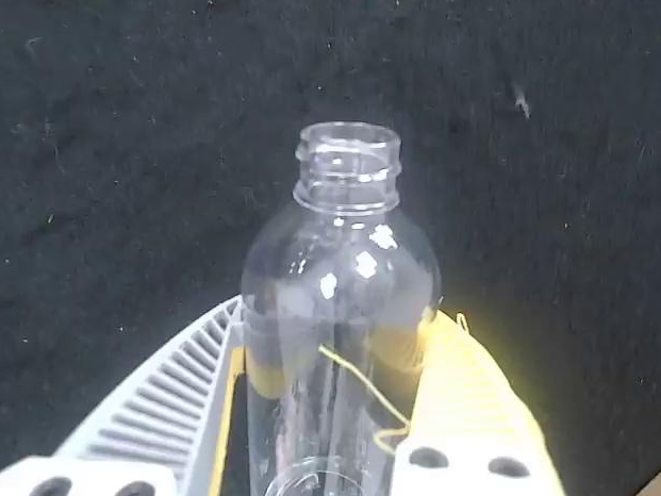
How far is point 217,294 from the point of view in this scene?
185 mm

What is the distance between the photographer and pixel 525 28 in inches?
9.25

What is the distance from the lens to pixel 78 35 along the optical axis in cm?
18.1

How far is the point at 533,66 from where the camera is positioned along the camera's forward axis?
23.4 cm

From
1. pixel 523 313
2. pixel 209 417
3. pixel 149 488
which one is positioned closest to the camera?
pixel 149 488

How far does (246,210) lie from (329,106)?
0.188 ft

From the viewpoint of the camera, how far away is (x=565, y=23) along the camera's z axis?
0.792 ft

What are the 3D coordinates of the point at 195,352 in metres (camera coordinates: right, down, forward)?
(-0.030, 0.023, 0.107)

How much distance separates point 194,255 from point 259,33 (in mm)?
96

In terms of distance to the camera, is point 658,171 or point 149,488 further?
point 658,171

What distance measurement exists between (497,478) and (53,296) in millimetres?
157

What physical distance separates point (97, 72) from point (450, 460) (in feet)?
0.590

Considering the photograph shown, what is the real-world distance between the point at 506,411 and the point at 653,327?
0.616ft

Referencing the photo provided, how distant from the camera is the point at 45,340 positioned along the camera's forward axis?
0.168 meters

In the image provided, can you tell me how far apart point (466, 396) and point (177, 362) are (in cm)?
6.0

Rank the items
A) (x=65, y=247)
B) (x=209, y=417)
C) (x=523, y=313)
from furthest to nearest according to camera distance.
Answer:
(x=523, y=313) > (x=65, y=247) > (x=209, y=417)

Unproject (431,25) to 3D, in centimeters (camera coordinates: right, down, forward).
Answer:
(4.6, -10.2, 22.2)

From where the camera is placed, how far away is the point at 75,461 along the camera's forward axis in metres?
0.073

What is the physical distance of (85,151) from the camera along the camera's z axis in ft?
0.581

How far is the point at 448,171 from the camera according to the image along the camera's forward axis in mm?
216

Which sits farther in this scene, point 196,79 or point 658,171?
point 658,171

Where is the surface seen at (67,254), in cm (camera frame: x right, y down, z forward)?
(-9.5, 0.2, 17.2)

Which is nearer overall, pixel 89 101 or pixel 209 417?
pixel 209 417
